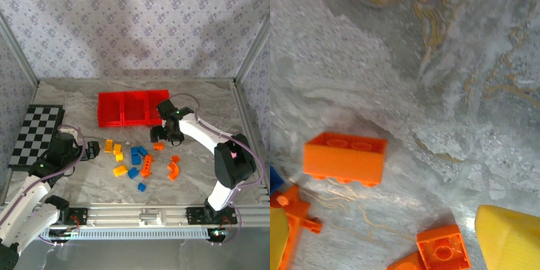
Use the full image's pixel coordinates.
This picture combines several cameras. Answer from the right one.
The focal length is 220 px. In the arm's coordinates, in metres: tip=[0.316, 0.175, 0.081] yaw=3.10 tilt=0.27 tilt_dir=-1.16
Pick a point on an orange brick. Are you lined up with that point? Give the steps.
Orange brick: pixel (344, 157)
Going straight down, the gripper lands at: (392, 166)
Offset right in the image ≈ -0.026 m
Offset up in the image ≈ 0.016 m
Image right, in the arm's axes = (cos(yaw), sin(yaw)) = (cos(3.10), sin(3.10)) = (-0.999, 0.042)
Image up, in the arm's axes = (-sin(yaw), cos(yaw)) = (-0.042, -0.999)
Move = offset right × image right + offset up × image up = -0.026 × (-0.999, 0.042) + 0.016 × (-0.042, -0.999) = (0.025, -0.017) m
New position = tip + move = (0.316, 0.175) + (0.025, -0.017) = (0.341, 0.158) m
Length of the move = √(0.025² + (-0.017)²) = 0.030 m
Lined up (within 0.02 m)? 0.030 ≥ 0.02, so no
